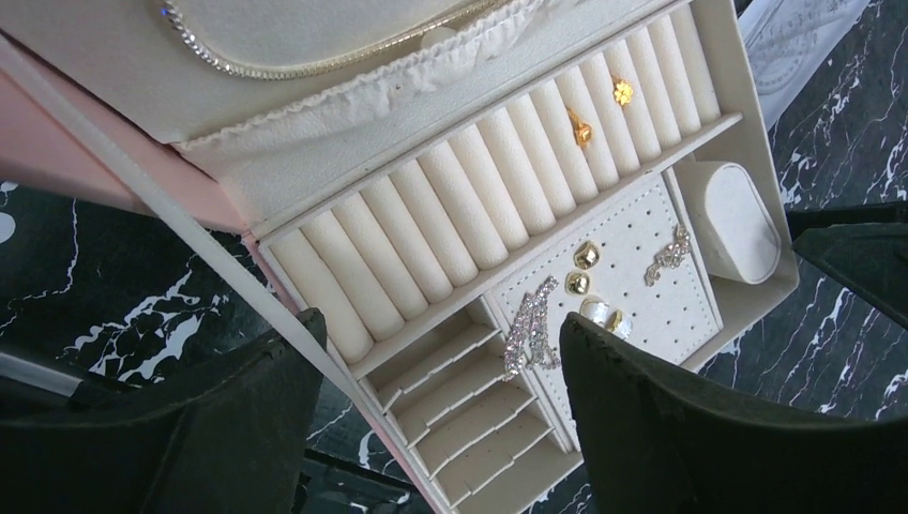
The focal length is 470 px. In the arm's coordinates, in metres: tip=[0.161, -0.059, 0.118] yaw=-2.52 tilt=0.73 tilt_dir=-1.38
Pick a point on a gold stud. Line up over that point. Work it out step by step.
Gold stud: pixel (588, 254)
Going straight down, the gripper lands at: (403, 284)
Error right in the picture ≈ 0.084 m
Error up in the picture ≈ 0.007 m
Picture right, in the arm's axes = (cos(yaw), sin(yaw)) = (cos(-2.52), sin(-2.52)) = (-0.813, -0.582)
Picture up, in the arm's axes = (-sin(yaw), cos(yaw)) = (0.582, -0.813)
Move = error right × picture right + error up × picture up = 0.084 × (-0.813, -0.582) + 0.007 × (0.582, -0.813) = (-0.064, -0.055) m
New position = tip + move = (0.161, -0.059) + (-0.064, -0.055) = (0.097, -0.114) m
Length of the move = √((-0.064)² + (-0.055)²) = 0.084 m
Already lined up (within 0.02 m)? 0.084 ≥ 0.02, so no
